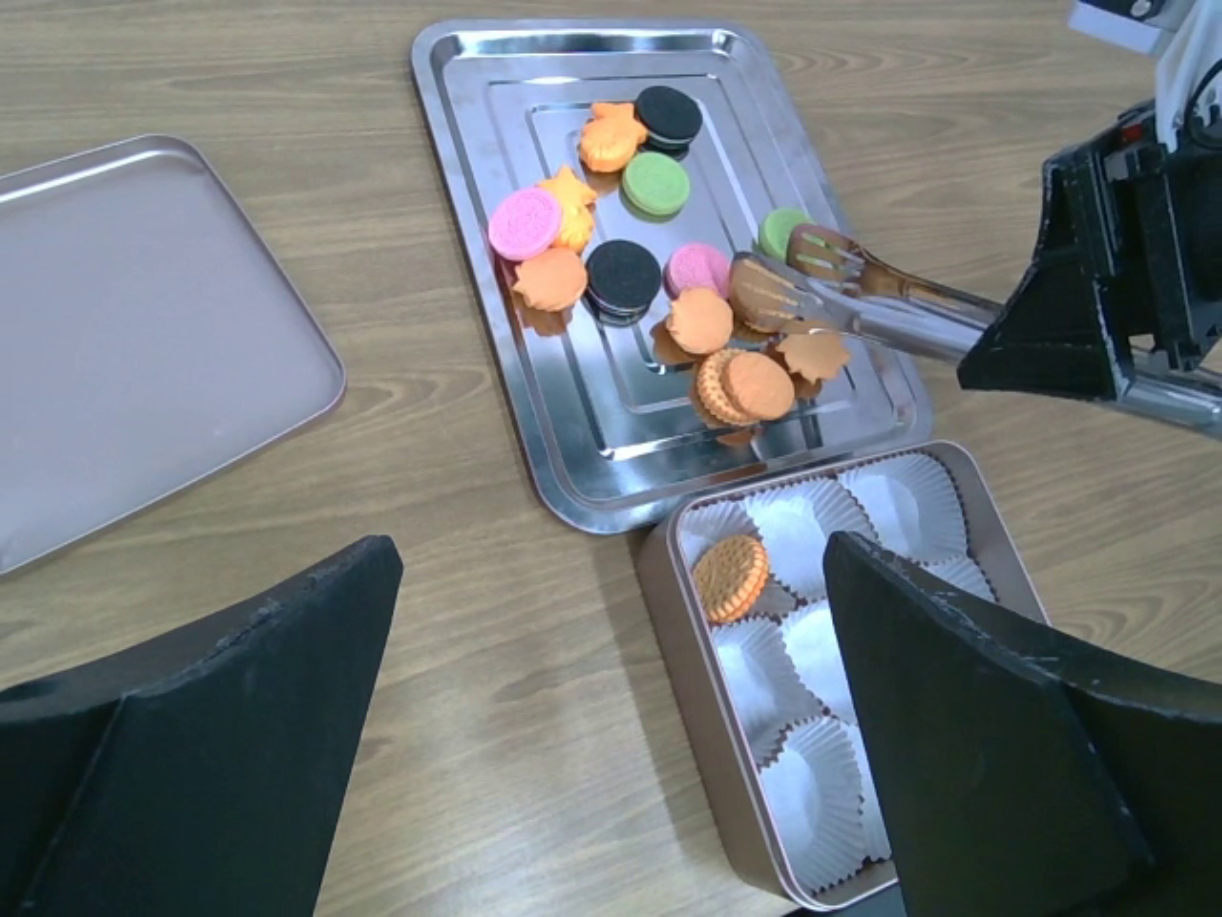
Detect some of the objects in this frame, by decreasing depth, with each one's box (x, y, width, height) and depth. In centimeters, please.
1. black sandwich cookie: [634, 86, 69, 69], 48.7 cm
2. green round cookie: [758, 208, 53, 54], 48.7 cm
3. green round cookie: [622, 151, 69, 67], 47.3 cm
4. pink round cookie: [666, 243, 65, 55], 46.1 cm
5. black sandwich cookie: [586, 241, 77, 84], 43.8 cm
6. round orange cookie: [666, 288, 67, 67], 43.7 cm
7. white paper baking cup: [840, 455, 128, 109], 42.9 cm
8. pink round cookie: [489, 187, 74, 75], 42.8 cm
9. round orange cookie: [722, 352, 74, 68], 42.6 cm
10. round orange cookie: [512, 248, 76, 63], 42.2 cm
11. silver metal tray: [411, 21, 521, 512], 41.4 cm
12. white paper baking cup: [747, 480, 127, 120], 39.8 cm
13. white paper baking cup: [678, 501, 82, 68], 39.2 cm
14. white paper baking cup: [781, 602, 76, 122], 37.4 cm
15. white paper baking cup: [712, 619, 107, 143], 37.1 cm
16. round orange cookie: [693, 535, 76, 90], 36.7 cm
17. silver metal tray: [0, 136, 346, 439], 36.4 cm
18. white paper baking cup: [760, 716, 105, 176], 35.2 cm

